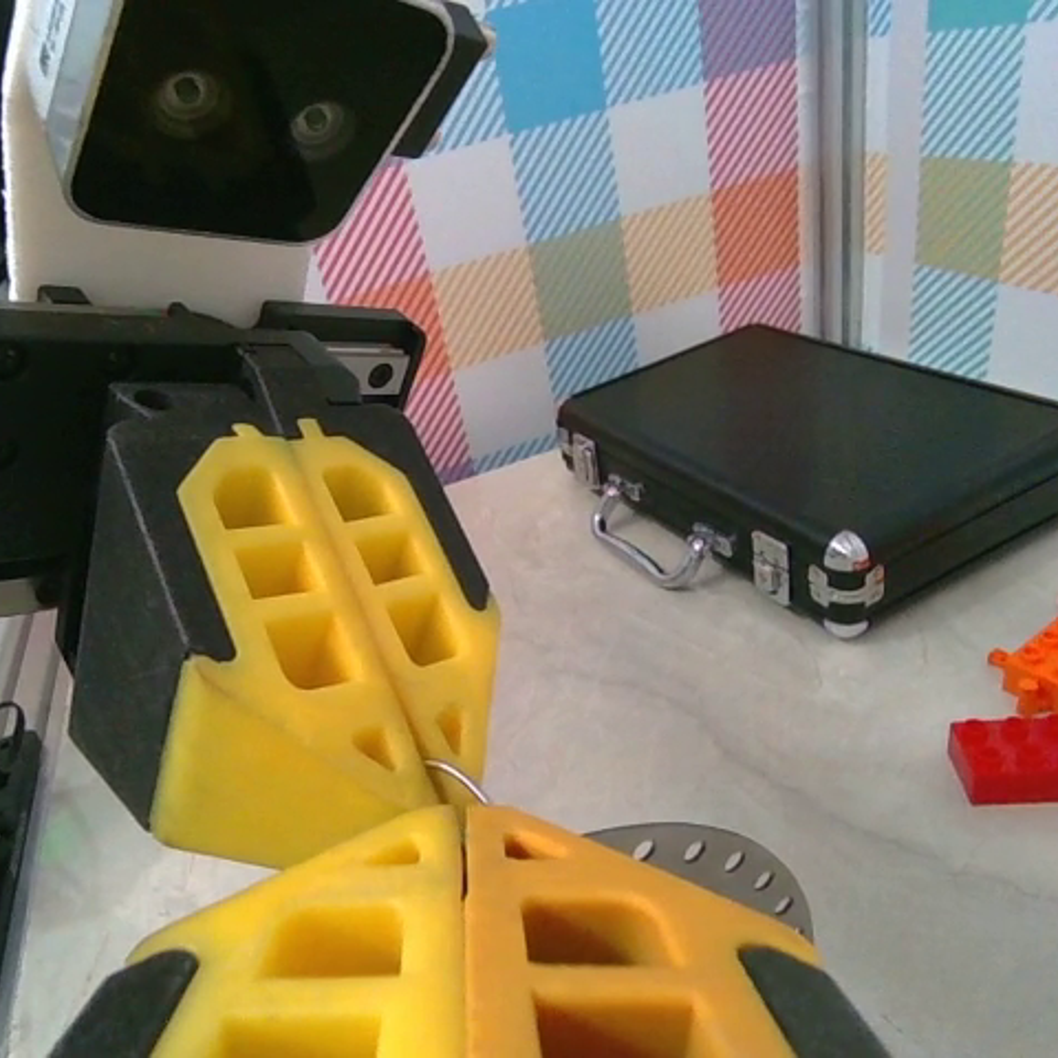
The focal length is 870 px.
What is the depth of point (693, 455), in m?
0.55
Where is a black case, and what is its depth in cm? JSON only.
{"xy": [845, 474], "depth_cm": 49.4}
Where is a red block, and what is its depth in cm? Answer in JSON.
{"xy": [1045, 759], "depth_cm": 35.9}
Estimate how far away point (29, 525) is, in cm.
13.9
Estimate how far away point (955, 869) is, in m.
0.35
